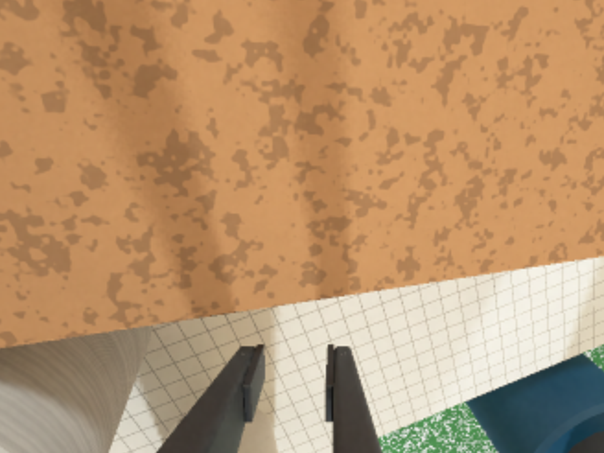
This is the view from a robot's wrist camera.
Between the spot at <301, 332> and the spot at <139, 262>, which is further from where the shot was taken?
The spot at <301, 332>
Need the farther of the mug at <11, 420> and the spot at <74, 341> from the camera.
The spot at <74, 341>
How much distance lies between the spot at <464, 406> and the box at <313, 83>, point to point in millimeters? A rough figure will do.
1234 mm
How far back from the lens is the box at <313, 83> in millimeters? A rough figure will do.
69 mm
